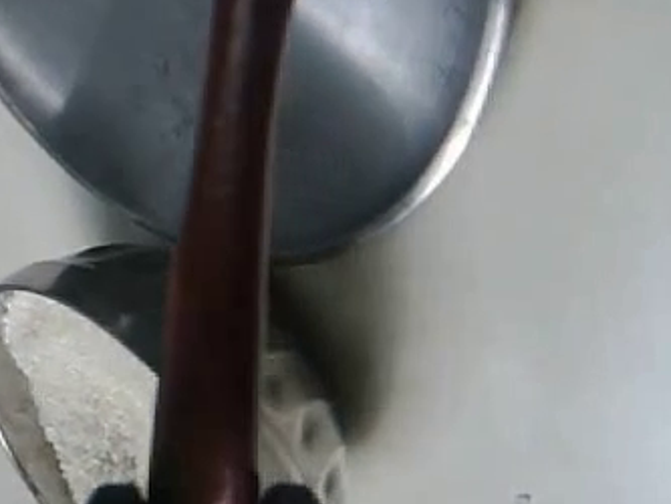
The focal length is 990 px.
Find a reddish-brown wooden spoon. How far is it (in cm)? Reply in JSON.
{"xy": [204, 428], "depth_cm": 11.3}
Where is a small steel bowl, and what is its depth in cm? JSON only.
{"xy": [101, 297], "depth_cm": 26.6}
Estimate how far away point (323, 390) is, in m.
0.285
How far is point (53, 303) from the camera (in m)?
0.276
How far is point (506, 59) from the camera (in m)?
0.209
